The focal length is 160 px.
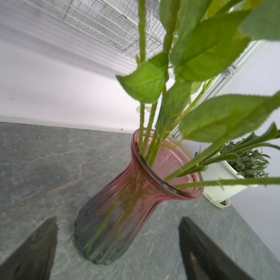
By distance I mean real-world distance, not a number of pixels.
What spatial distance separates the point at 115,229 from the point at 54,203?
0.480 ft

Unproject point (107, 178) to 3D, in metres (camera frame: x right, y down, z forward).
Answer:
(-0.087, 0.095, 0.405)

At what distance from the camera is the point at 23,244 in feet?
0.201

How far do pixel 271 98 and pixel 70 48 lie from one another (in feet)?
1.293

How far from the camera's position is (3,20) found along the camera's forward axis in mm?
249

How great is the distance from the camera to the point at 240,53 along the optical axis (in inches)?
3.92

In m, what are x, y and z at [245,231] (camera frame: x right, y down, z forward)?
(0.367, 0.308, 0.640)

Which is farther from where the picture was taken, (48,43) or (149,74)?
(48,43)

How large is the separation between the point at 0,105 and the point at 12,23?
0.176 meters

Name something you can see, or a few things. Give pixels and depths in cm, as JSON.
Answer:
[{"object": "vase", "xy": [114, 218], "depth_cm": 20.9}]

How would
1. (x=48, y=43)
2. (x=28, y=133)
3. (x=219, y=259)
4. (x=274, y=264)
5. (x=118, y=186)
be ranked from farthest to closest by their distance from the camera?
1. (x=274, y=264)
2. (x=28, y=133)
3. (x=48, y=43)
4. (x=118, y=186)
5. (x=219, y=259)

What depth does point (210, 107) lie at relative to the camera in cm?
11.4

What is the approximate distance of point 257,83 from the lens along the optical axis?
726 millimetres

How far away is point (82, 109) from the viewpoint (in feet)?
1.570

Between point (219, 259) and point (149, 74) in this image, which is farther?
point (149, 74)

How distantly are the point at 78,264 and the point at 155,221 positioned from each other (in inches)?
8.28

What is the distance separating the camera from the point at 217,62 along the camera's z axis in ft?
0.348

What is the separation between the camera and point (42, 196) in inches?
10.74
